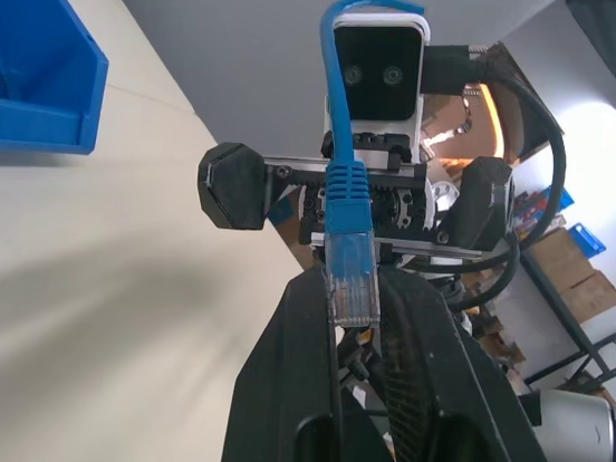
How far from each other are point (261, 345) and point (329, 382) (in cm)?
1.3

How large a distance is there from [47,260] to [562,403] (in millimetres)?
356

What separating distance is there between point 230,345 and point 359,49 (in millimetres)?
268

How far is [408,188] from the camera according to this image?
186 millimetres

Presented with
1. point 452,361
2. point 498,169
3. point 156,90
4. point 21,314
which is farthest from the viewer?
point 156,90

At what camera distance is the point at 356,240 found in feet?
0.31

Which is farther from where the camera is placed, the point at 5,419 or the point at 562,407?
the point at 562,407

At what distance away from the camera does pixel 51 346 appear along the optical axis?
230mm

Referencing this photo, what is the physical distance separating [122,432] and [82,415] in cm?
2.5

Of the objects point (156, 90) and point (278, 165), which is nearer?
point (278, 165)

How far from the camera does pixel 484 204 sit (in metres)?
0.16

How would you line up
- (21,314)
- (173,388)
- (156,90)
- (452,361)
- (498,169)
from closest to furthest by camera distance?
(452,361) → (498,169) → (21,314) → (173,388) → (156,90)

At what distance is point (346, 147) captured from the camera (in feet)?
0.38

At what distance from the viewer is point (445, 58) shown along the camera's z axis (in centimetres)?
18.6

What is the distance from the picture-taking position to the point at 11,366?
20.6 cm

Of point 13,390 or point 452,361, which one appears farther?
point 13,390

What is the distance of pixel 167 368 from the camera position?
29.2 centimetres

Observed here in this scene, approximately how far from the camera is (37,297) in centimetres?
24.0

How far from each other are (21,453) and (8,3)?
282 mm

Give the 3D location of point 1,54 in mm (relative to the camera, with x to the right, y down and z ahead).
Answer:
(-206, -119, 298)

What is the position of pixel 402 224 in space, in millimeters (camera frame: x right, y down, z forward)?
(40, -3, 185)

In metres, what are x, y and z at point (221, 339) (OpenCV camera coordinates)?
(-0.071, 0.090, 0.363)

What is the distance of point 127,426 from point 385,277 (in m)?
0.21
